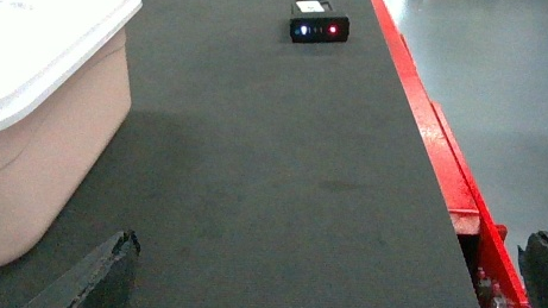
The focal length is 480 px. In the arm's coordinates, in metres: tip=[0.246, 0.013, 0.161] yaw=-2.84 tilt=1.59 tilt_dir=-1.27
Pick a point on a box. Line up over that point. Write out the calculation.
Box: pixel (4, 140)
Going straight down, the gripper lands: below the image
Offset right in the image ≈ -0.200 m
Offset up in the image ≈ 0.197 m
Image right, in the arm's axes = (cos(yaw), sin(yaw)) = (cos(-2.84), sin(-2.84)) = (-0.955, -0.297)
Image up, in the arm's axes = (-sin(yaw), cos(yaw)) = (0.297, -0.955)
Move = offset right × image right + offset up × image up = -0.200 × (-0.955, -0.297) + 0.197 × (0.297, -0.955) = (0.250, -0.129) m
Target = tip + move = (0.246, 0.013) + (0.250, -0.129) = (0.496, -0.116) m
Length of the move = √(0.250² + (-0.129)²) = 0.281 m
Already lined up (within 0.02 m)? 0.281 ≥ 0.02, so no
